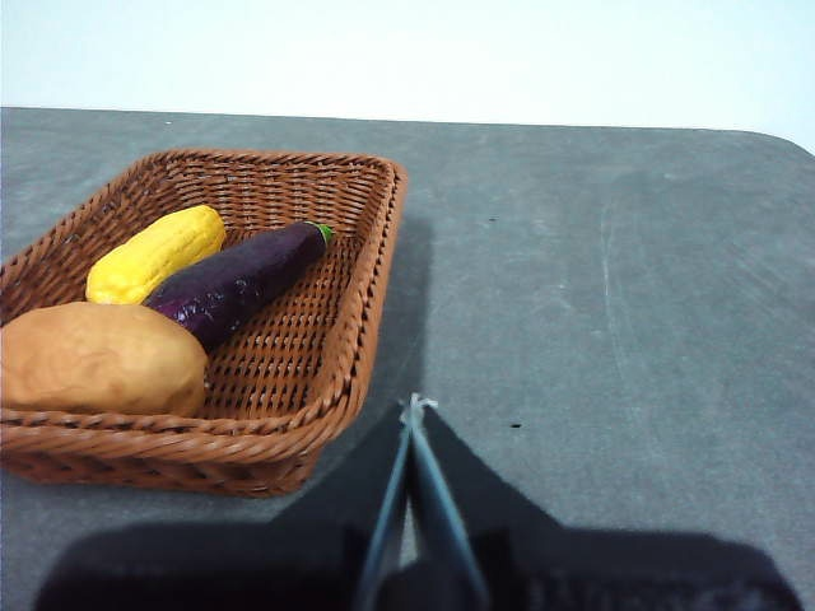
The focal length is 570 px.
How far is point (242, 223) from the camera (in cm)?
43.4
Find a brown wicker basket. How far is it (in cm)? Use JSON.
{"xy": [289, 378], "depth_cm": 30.1}
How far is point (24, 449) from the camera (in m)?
0.196
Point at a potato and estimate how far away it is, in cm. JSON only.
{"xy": [80, 357], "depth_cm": 22.4}
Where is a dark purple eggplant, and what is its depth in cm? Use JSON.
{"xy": [217, 293], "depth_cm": 29.8}
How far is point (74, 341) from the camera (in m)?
0.227
